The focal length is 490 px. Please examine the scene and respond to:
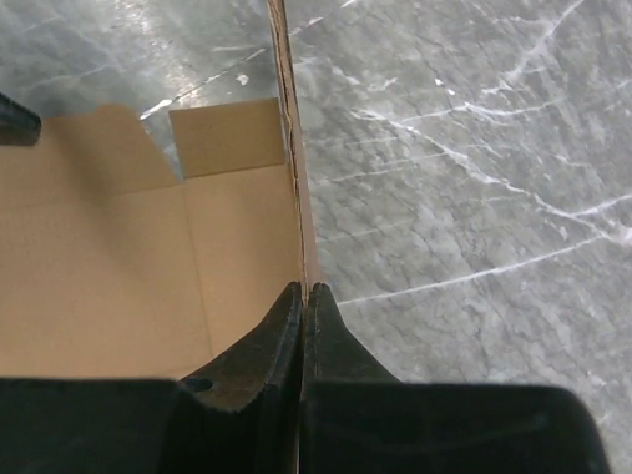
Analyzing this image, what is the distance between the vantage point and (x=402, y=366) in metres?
0.301

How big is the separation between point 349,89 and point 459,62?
0.249 feet

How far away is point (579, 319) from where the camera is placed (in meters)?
0.329

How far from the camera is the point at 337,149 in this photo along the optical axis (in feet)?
0.957

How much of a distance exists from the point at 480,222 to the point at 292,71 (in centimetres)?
15.0

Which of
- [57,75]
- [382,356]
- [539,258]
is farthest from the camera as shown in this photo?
[539,258]

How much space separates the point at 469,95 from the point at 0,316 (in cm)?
29.6

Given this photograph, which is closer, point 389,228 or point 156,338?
point 156,338

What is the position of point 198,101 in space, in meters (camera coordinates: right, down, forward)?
(-0.065, -0.076, 0.274)

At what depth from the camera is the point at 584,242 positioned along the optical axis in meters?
0.329

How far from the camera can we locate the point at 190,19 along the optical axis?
0.896ft

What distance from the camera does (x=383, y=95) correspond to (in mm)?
298

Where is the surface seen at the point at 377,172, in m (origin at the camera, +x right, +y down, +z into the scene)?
(0.037, -0.039, 0.297)

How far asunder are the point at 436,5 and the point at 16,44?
241mm

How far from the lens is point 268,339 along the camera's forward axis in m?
0.098

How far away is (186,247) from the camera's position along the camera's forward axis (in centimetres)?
26.8

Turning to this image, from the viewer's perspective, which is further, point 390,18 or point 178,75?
point 390,18

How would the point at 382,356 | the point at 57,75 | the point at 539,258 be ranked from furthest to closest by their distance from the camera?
the point at 539,258, the point at 382,356, the point at 57,75

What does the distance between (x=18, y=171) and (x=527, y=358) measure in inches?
12.65

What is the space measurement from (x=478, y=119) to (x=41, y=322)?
0.279 meters

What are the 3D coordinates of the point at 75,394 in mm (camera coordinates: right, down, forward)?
(-17, 11, 34)

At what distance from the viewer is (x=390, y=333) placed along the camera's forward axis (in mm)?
299

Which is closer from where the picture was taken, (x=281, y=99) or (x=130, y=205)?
(x=130, y=205)
